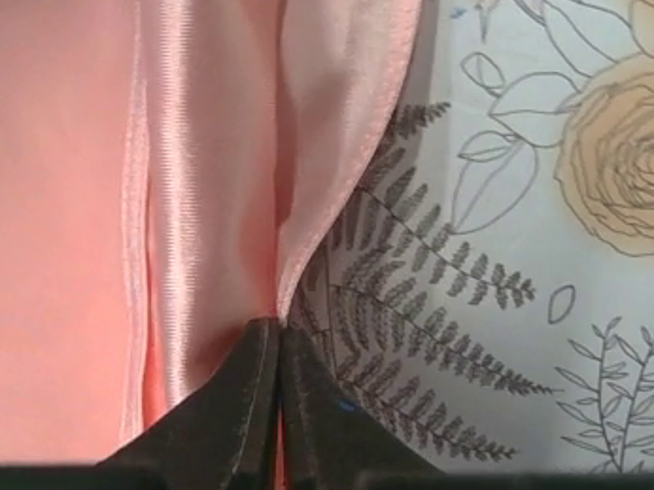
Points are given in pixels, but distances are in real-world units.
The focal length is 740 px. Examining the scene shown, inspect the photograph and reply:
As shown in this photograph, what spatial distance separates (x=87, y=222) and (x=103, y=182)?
0.041 ft

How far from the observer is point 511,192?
0.16 meters

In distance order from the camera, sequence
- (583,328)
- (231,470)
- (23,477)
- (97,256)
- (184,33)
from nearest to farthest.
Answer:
(23,477) < (231,470) < (184,33) < (583,328) < (97,256)

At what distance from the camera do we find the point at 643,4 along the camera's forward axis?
0.484 feet

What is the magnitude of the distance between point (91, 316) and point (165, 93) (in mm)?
91

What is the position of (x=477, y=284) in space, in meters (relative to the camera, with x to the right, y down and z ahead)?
(0.034, 0.009, 0.170)

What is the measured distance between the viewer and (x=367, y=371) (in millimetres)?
185

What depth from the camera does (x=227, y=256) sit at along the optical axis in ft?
0.49

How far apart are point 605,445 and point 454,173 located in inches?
2.70

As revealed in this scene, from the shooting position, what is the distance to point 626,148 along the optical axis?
153mm

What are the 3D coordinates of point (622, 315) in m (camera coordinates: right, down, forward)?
(0.062, 0.015, 0.159)

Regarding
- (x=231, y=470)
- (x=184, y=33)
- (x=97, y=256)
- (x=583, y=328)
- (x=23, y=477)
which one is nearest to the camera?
(x=23, y=477)

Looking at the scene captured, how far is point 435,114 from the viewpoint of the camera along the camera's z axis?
16.7 centimetres

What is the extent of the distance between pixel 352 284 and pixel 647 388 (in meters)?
0.07

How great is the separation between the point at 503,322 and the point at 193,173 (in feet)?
0.25

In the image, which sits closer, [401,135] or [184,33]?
[184,33]

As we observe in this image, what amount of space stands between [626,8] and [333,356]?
102 mm

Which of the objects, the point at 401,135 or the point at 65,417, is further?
the point at 65,417

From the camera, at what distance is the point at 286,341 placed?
13.1cm

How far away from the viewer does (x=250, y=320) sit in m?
0.15

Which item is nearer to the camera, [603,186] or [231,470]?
[231,470]

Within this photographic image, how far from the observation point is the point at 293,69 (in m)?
0.17

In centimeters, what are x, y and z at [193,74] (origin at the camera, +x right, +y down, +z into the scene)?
(-2.6, -3.3, 14.3)
